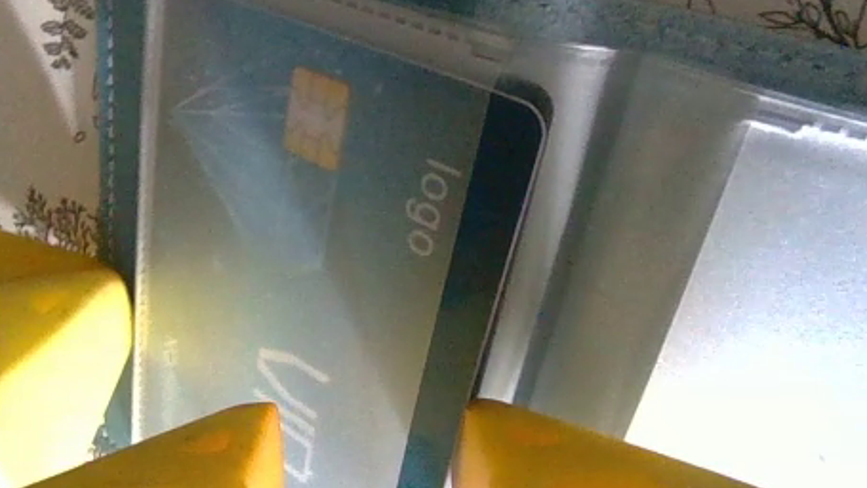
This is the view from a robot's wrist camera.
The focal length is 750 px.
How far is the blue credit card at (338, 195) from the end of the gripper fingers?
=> 3.1 cm.
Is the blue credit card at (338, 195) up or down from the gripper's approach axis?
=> Up.
